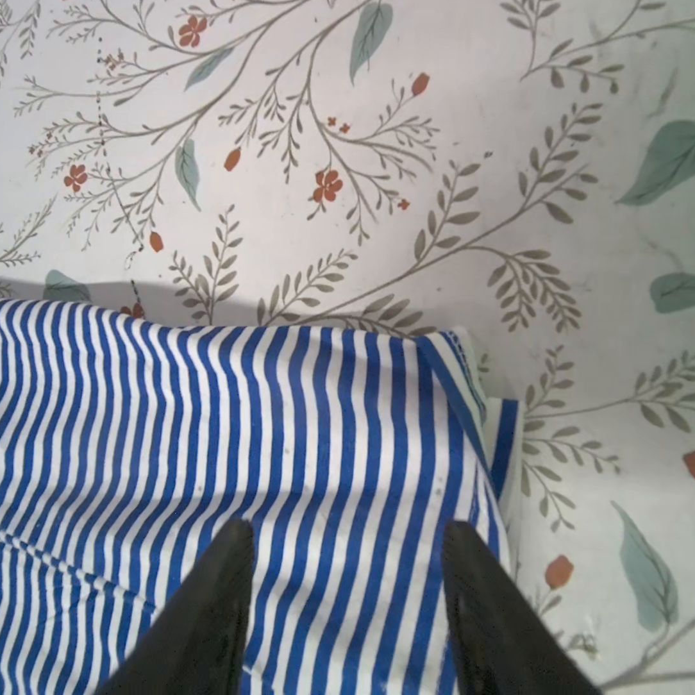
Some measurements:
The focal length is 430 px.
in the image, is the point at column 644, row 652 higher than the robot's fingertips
no
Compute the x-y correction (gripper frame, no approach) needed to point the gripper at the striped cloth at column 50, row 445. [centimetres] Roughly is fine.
left: 14 centimetres; down: 6 centimetres
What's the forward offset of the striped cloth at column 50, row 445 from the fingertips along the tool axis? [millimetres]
87 millimetres
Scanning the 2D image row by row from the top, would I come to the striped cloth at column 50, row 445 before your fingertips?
yes
